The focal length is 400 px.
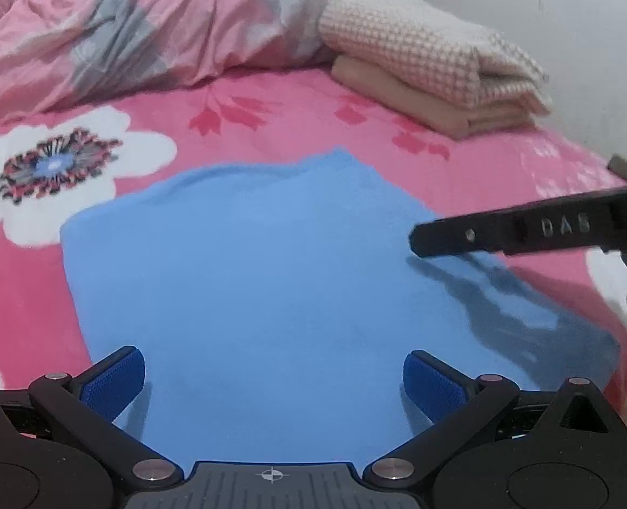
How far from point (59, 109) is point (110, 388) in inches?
18.28

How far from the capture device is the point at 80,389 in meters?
0.086

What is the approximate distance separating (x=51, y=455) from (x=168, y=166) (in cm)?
30.5

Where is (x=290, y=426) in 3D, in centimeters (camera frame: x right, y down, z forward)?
(-0.8, 6.4, 14.3)

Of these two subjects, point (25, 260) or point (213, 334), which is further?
point (25, 260)

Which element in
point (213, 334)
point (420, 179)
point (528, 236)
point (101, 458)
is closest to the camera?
point (101, 458)

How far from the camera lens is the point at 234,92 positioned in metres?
0.490

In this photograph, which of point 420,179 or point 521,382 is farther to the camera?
point 420,179

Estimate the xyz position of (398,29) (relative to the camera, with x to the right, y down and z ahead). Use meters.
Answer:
(0.110, -0.276, 0.441)

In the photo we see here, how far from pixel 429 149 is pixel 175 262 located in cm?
30.2

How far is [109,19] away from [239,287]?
456 millimetres

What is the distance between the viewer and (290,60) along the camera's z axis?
578 millimetres

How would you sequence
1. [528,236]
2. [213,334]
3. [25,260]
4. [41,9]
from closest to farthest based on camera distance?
1. [528,236]
2. [213,334]
3. [25,260]
4. [41,9]

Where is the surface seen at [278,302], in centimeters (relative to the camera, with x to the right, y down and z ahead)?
(-1.7, 2.3, 19.2)

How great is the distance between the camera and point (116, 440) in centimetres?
6.3

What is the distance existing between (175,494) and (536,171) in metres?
0.454

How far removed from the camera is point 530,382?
16.9 cm

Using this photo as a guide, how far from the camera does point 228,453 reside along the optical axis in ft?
0.430

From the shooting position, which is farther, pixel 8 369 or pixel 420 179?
pixel 420 179

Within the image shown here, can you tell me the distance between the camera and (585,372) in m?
0.174

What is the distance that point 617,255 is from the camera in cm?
29.3

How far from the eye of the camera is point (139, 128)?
0.390 meters

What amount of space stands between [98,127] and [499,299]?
41.4cm
